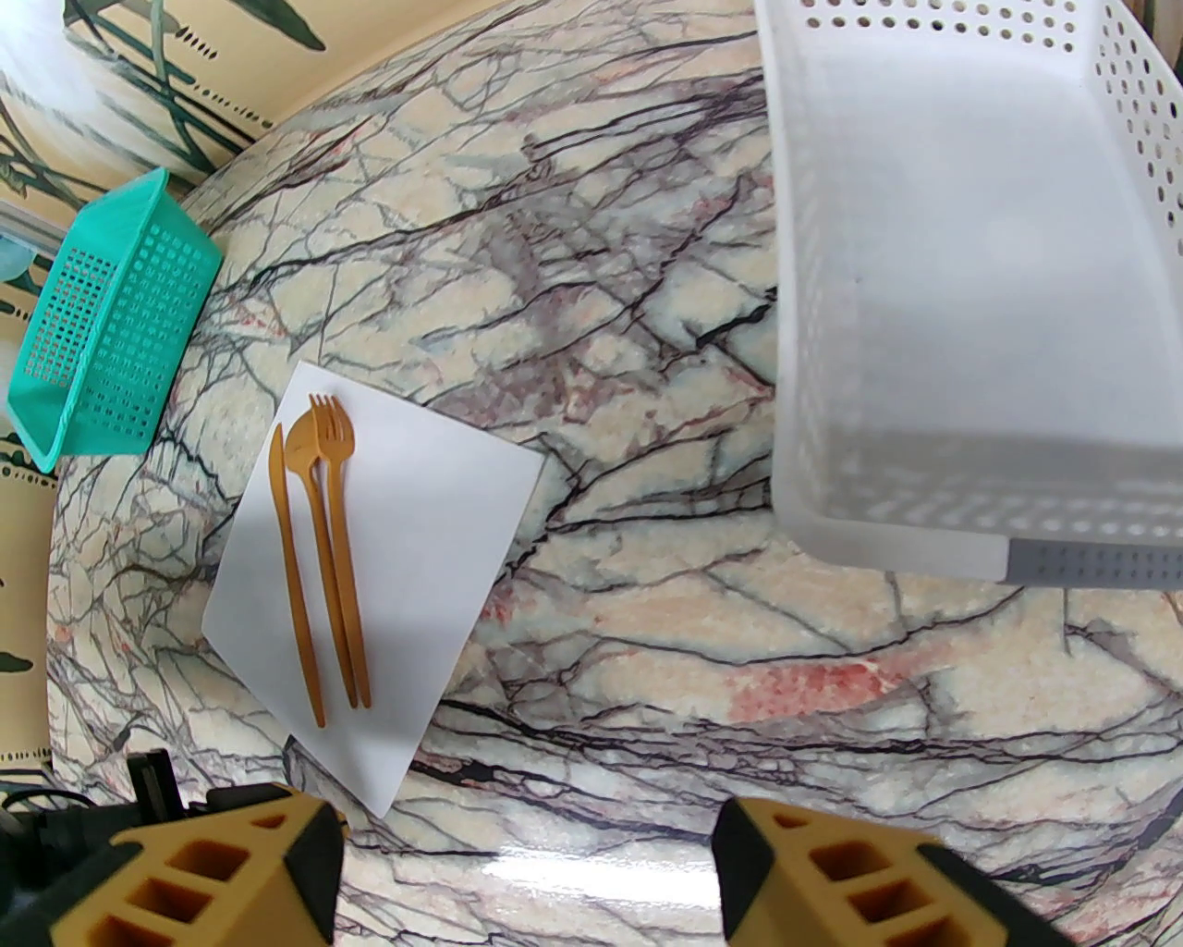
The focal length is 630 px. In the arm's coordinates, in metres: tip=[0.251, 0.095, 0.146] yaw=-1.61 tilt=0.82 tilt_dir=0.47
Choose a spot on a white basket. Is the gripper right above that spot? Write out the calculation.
White basket: pixel (980, 166)
Going straight down, the gripper lands at: (720, 681)
Offset right in the picture ~ 0.154 m
Offset up in the picture ~ 0.210 m
Picture right, in the arm's axes = (cos(yaw), sin(yaw)) = (cos(-1.61), sin(-1.61)) = (-0.039, -0.999)
Picture up, in the arm's axes = (-sin(yaw), cos(yaw)) = (0.999, -0.039)
Move = offset right * picture right + offset up * picture up = 0.154 * (-0.039, -0.999) + 0.210 * (0.999, -0.039) = (0.204, -0.162) m
New position = tip + move = (0.251, 0.095) + (0.204, -0.162) = (0.455, -0.067) m
Length of the move = sqrt(0.204**2 + (-0.162)**2) = 0.260 m
Lined up (within 0.02 m)? 0.260 >= 0.02, so no
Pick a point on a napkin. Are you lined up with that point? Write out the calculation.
Napkin: pixel (437, 495)
Going straight down, the gripper lands at: (720, 681)
Offset right in the picture ~ -0.133 m
Offset up in the picture ~ 0.085 m
Picture right, in the arm's axes = (cos(yaw), sin(yaw)) = (cos(-1.61), sin(-1.61)) = (-0.039, -0.999)
Picture up, in the arm's axes = (-sin(yaw), cos(yaw)) = (0.999, -0.039)
Move = offset right * picture right + offset up * picture up = -0.133 * (-0.039, -0.999) + 0.085 * (0.999, -0.039) = (0.090, 0.130) m
New position = tip + move = (0.251, 0.095) + (0.090, 0.130) = (0.341, 0.225) m
Length of the move = sqrt(0.090**2 + 0.130**2) = 0.158 m
Lined up (within 0.02 m)? 0.158 >= 0.02, so no
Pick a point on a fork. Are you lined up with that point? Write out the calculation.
Fork: pixel (335, 429)
Going straight down, the gripper lands at: (720, 681)
Offset right in the picture ~ -0.200 m
Offset up in the picture ~ 0.126 m
Picture right, in the arm's axes = (cos(yaw), sin(yaw)) = (cos(-1.61), sin(-1.61)) = (-0.039, -0.999)
Picture up, in the arm's axes = (-sin(yaw), cos(yaw)) = (0.999, -0.039)
Move = offset right * picture right + offset up * picture up = -0.200 * (-0.039, -0.999) + 0.126 * (0.999, -0.039) = (0.134, 0.195) m
New position = tip + move = (0.251, 0.095) + (0.134, 0.195) = (0.385, 0.290) m
Length of the move = sqrt(0.134**2 + 0.195**2) = 0.237 m
Lined up (within 0.02 m)? 0.237 >= 0.02, so no
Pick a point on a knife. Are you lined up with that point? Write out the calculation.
Knife: pixel (277, 472)
Going straight down, the gripper lands at: (720, 681)
Offset right in the picture ~ -0.259 m
Offset up in the picture ~ 0.110 m
Picture right, in the arm's axes = (cos(yaw), sin(yaw)) = (cos(-1.61), sin(-1.61)) = (-0.039, -0.999)
Picture up, in the arm's axes = (-sin(yaw), cos(yaw)) = (0.999, -0.039)
Move = offset right * picture right + offset up * picture up = -0.259 * (-0.039, -0.999) + 0.110 * (0.999, -0.039) = (0.120, 0.254) m
New position = tip + move = (0.251, 0.095) + (0.120, 0.254) = (0.371, 0.349) m
Length of the move = sqrt(0.120**2 + 0.254**2) = 0.281 m
Lined up (within 0.02 m)? 0.281 >= 0.02, so no
